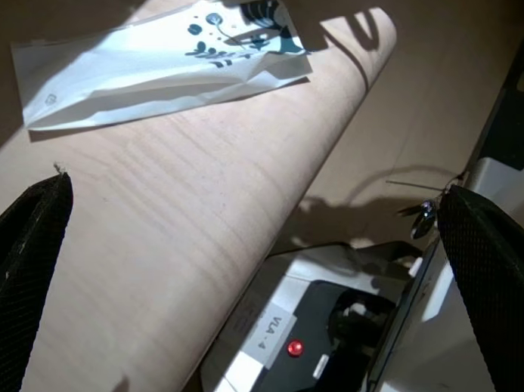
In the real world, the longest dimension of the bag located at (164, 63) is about 24.5 cm.
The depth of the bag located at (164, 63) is 42.2 cm.
